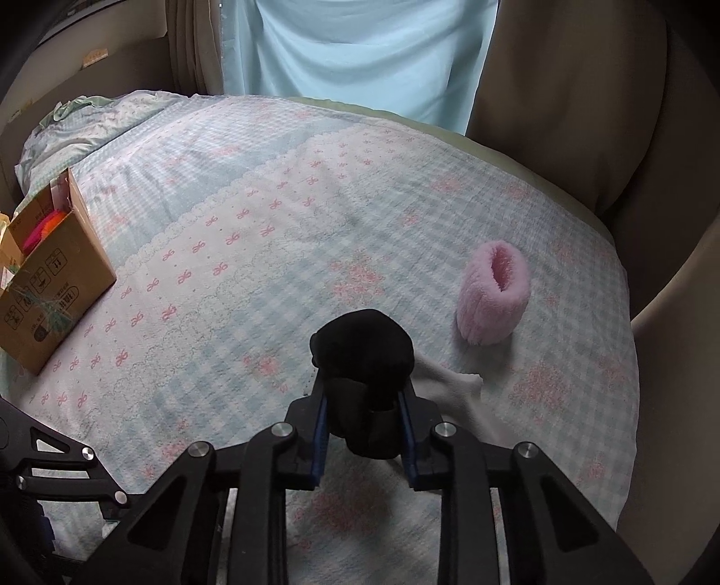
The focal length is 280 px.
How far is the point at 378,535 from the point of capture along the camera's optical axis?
115 mm

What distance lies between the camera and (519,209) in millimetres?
306

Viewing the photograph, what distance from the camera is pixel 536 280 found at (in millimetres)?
235

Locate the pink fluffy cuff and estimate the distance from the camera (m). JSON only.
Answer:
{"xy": [492, 292], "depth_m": 0.161}

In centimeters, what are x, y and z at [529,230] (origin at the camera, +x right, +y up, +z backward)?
(20.7, 9.5, -28.2)

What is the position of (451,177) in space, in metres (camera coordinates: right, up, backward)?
(0.124, 0.177, -0.333)

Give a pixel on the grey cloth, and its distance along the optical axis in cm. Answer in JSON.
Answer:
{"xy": [454, 387], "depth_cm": 14.9}

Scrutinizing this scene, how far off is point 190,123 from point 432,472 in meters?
0.85

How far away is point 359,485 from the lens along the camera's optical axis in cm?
13.3

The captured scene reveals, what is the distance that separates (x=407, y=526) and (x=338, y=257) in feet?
0.69

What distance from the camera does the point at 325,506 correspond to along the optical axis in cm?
12.5

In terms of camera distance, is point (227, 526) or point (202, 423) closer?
point (227, 526)

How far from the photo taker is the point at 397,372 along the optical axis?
0.10m

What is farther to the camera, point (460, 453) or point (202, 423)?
point (202, 423)

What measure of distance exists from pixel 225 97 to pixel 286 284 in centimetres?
91.8

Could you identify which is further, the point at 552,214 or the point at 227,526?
the point at 552,214

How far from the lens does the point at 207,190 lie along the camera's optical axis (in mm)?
300

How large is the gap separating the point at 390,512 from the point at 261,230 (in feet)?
0.85

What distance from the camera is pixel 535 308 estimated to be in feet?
0.70
